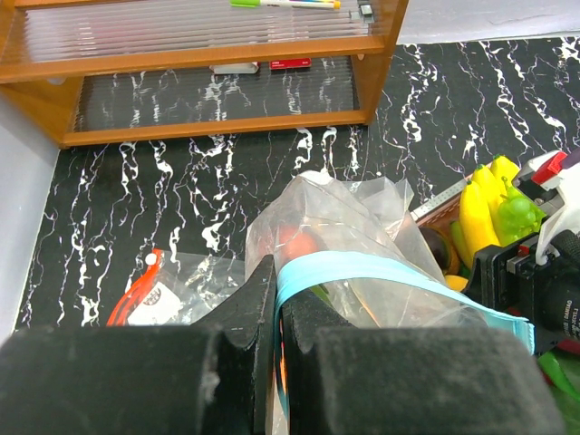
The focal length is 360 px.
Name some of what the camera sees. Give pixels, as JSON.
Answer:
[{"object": "clear plastic zip-top bag", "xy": [335, 217]}]

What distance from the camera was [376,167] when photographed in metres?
0.53

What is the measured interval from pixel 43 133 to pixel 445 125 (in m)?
0.63

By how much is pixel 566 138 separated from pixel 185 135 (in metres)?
0.58

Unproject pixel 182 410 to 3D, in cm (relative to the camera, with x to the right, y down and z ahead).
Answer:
(-0.8, 1.6, 2.9)

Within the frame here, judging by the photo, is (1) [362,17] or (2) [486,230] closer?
(2) [486,230]

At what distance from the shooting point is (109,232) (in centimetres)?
51.0

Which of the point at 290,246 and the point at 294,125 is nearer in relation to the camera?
the point at 290,246

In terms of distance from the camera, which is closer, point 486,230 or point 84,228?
point 486,230

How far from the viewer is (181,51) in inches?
16.56

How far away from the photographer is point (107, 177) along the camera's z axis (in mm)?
544

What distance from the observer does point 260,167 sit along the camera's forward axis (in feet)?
1.76

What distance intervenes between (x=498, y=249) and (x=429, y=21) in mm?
499

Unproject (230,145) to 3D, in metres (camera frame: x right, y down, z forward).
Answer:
(-0.082, -0.116, 0.555)

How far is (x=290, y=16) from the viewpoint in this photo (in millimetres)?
437

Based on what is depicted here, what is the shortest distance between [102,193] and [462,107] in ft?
1.89

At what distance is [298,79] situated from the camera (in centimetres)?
59.6

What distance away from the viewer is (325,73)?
59.8 centimetres
